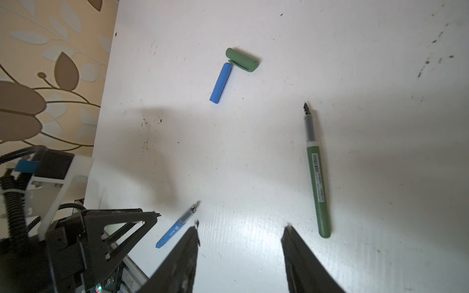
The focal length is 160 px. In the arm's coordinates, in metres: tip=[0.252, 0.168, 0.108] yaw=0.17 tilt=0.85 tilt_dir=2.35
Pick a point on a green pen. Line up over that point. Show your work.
Green pen: at (311, 139)
Going straight down, the gripper lands at: (288, 208)
Offset right in the picture ≈ 0.031 m
Offset up in the picture ≈ 0.066 m
Picture right, in the arm's axes = (cos(yaw), sin(yaw)) = (cos(0.17), sin(0.17)) = (0.986, 0.169)
Picture up, in the arm's axes = (-sin(yaw), cos(yaw)) = (-0.169, 0.986)
Move = offset right × picture right + offset up × picture up = 0.031 × (0.986, 0.169) + 0.066 × (-0.169, 0.986) = (0.019, 0.070) m
Goal = tip + move = (0.252, 0.168) + (0.019, 0.070) = (0.271, 0.238) m
Distance to move = √(0.019² + 0.070²) = 0.073 m
Lined up already (within 0.02 m)? 0.073 ≥ 0.02, so no
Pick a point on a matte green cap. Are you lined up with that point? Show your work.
Matte green cap: at (243, 61)
Going straight down, the gripper lands at: (288, 208)
Offset right in the picture ≈ -0.047 m
Offset up in the picture ≈ 0.176 m
Picture right, in the arm's axes = (cos(yaw), sin(yaw)) = (cos(0.17), sin(0.17)) = (0.986, 0.169)
Picture up, in the arm's axes = (-sin(yaw), cos(yaw)) = (-0.169, 0.986)
Move = offset right × picture right + offset up × picture up = -0.047 × (0.986, 0.169) + 0.176 × (-0.169, 0.986) = (-0.076, 0.166) m
Goal = tip + move = (0.252, 0.168) + (-0.076, 0.166) = (0.176, 0.334) m
Distance to move = √((-0.076)² + 0.166²) = 0.183 m
Lined up (within 0.02 m)? 0.183 ≥ 0.02, so no
